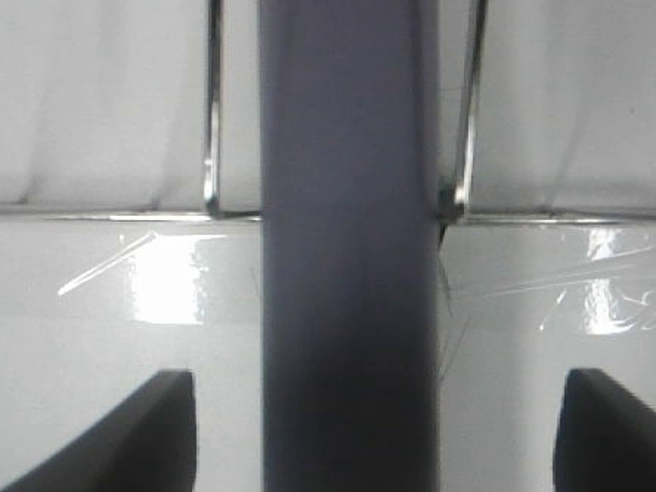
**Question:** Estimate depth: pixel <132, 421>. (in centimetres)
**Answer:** It's about 9.9cm away.

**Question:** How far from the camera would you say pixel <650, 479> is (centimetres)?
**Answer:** 8.6cm.

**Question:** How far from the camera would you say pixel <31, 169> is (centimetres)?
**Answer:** Around 22.5cm.

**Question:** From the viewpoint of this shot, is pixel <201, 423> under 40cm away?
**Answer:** Yes.

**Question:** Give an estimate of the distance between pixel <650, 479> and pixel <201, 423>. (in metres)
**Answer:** Approximately 0.166m.

